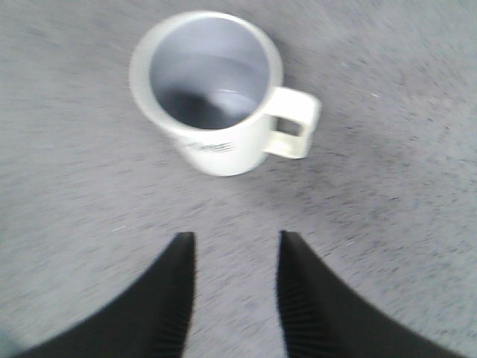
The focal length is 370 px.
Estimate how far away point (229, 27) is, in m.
0.234
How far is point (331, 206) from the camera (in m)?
0.289
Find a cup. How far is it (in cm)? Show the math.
Position in the image: (206, 70)
Edges: (159, 23), (279, 155)
Apparent size = √((279 − 159)² + (155 − 23)²) = 178 px
Physical size ≈ 13.0 cm
Distance = focal length × physical size ÷ apparent size = 370 × 13.0 ÷ 178 = 27.0 cm
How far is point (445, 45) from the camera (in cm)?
32.2
